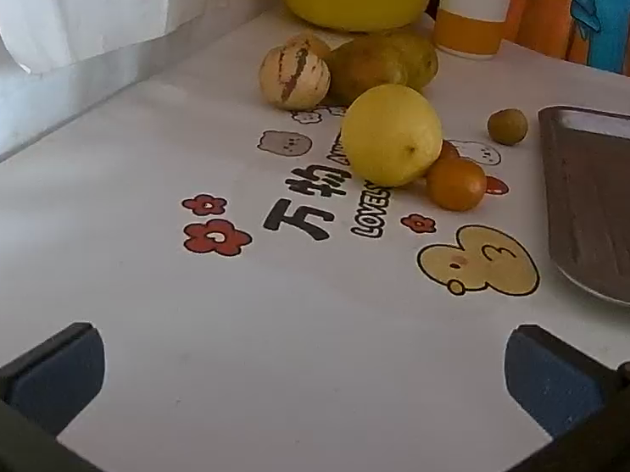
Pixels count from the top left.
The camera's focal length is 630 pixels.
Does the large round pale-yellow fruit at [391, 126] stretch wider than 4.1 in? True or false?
False
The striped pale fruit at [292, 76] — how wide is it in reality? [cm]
Roughly 4.9 cm
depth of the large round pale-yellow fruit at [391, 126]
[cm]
Roughly 32.9 cm
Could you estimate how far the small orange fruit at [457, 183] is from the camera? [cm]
Roughly 32.9 cm
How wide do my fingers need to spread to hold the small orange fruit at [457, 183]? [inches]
Roughly 1.3 in
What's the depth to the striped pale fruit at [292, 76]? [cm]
Roughly 42.0 cm
